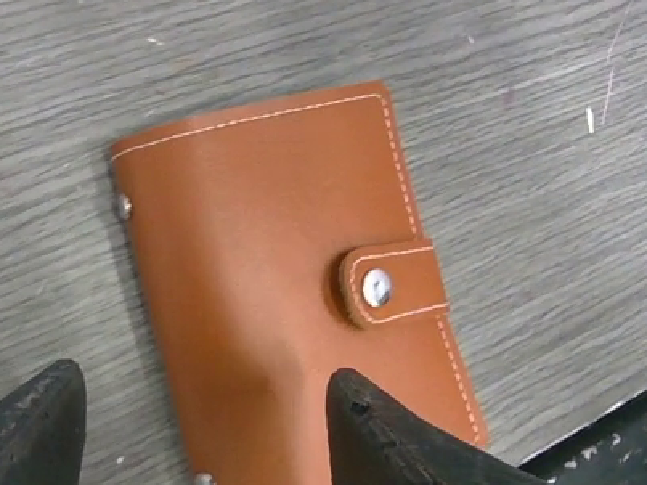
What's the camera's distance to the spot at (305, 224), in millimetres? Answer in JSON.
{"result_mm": 176}
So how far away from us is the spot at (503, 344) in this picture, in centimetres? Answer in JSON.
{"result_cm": 23.1}
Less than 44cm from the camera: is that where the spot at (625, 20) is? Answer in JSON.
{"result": true}
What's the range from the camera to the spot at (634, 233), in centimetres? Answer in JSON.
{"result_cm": 26.3}
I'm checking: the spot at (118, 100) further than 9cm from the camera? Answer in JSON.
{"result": true}
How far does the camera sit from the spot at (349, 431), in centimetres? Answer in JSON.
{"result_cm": 12.3}
